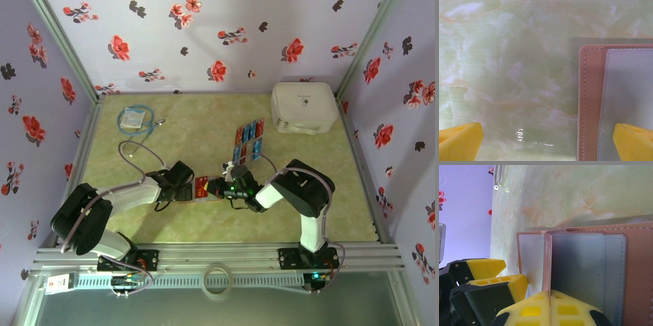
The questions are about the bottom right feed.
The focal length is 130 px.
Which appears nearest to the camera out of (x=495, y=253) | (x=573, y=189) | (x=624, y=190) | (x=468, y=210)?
(x=624, y=190)

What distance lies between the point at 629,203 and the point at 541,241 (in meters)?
0.088

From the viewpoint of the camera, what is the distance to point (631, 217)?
0.064 meters

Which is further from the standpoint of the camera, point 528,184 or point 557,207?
point 528,184

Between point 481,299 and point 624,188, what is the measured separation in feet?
0.434

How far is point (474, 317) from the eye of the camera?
0.114m

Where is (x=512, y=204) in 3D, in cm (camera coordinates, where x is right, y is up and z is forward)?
(-6.6, 7.9, 25.1)

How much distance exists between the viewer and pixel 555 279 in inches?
4.60

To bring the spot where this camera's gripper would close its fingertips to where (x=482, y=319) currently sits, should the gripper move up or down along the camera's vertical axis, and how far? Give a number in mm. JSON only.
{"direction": "down", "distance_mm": 29}

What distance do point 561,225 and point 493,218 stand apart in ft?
1.349

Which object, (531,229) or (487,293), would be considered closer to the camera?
(487,293)

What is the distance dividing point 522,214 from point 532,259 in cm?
8.2

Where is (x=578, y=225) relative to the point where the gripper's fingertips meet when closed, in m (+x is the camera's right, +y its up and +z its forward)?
(0.021, 0.051, 0.003)

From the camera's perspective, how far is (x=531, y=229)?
170mm

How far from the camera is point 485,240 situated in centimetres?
58.7

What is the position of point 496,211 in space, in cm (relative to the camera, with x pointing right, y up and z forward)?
(-16.6, 11.2, 42.1)

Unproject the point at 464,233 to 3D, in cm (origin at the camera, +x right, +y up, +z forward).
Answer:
(-34.9, 5.3, 54.5)

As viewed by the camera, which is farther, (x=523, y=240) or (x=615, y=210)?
(x=523, y=240)

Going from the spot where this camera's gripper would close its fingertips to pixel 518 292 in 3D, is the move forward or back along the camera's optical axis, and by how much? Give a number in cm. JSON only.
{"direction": "forward", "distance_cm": 4.3}

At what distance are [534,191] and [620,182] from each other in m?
0.113

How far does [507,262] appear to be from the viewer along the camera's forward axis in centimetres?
27.1

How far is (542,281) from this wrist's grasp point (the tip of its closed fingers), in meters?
0.047

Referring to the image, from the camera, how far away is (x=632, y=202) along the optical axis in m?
0.063

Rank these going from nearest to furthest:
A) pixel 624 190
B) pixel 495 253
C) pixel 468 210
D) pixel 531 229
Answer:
pixel 624 190
pixel 531 229
pixel 495 253
pixel 468 210

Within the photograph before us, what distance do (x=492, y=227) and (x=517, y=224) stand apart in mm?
300

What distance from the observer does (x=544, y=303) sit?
7.2 cm

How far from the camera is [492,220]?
0.488 metres
